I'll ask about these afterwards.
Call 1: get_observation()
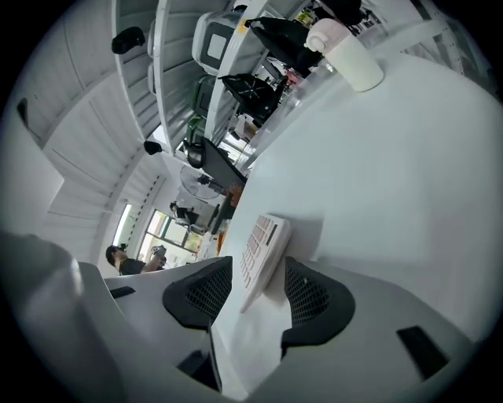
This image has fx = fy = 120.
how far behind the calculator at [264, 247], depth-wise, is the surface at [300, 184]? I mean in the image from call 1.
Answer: 0.03 meters
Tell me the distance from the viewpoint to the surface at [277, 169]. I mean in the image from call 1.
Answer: 0.31 meters
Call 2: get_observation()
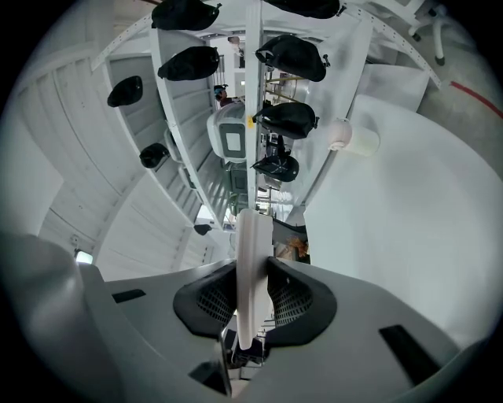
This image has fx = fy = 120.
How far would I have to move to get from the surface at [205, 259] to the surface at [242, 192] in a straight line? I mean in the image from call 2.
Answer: 4.24 meters
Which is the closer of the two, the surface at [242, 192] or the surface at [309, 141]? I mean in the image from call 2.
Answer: the surface at [309, 141]
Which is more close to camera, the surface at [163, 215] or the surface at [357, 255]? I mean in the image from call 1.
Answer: the surface at [357, 255]
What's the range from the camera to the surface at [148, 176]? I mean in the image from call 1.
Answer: 3.00 meters
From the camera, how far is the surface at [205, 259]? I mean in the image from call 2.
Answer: 4.16 meters
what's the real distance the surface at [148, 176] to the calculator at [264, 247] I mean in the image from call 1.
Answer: 4.53 meters
